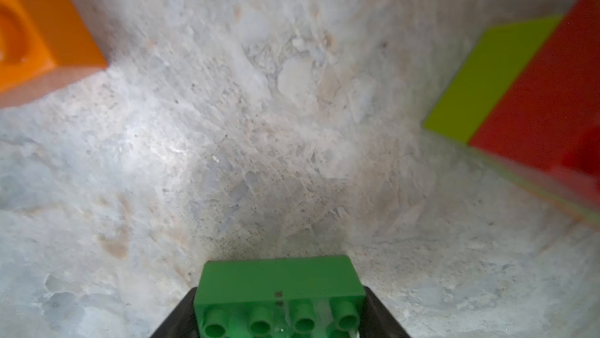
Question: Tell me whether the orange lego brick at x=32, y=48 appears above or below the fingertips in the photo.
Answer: above

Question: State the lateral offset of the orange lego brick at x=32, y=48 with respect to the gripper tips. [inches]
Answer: left: 2

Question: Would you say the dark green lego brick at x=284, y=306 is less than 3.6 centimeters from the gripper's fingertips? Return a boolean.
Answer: true

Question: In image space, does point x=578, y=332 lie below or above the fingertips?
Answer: below

